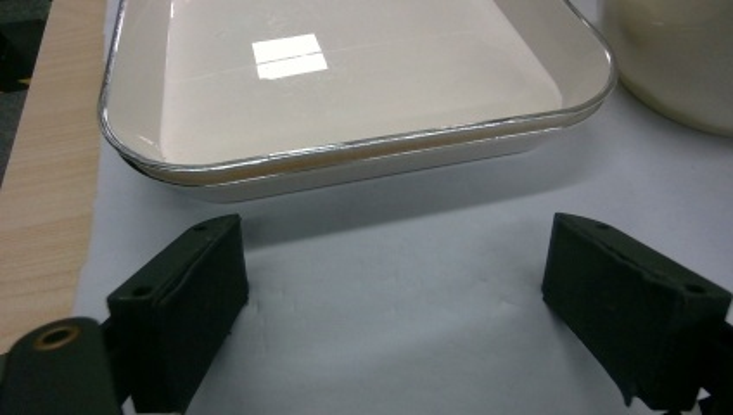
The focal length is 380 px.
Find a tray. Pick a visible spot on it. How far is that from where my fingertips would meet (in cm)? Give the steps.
Where the fingertips would meet: pixel (398, 232), depth ≈ 11.4 cm
Tray: pixel (274, 97), depth ≈ 13.5 cm
Forward = object depth - fingertip depth = 13.5 - 11.4 = 2.1 cm
Right of the fingertips ≈ -4.3 cm
Down from the fingertips ≈ -4.7 cm
Distance = sqrt(forward^2 + right^2 + down^2) = sqrt(2.1^2 + (-4.3)^2 + (-4.7)^2) = 6.7 cm
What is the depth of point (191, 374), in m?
0.07
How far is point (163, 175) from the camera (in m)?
0.09
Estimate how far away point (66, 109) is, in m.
0.15
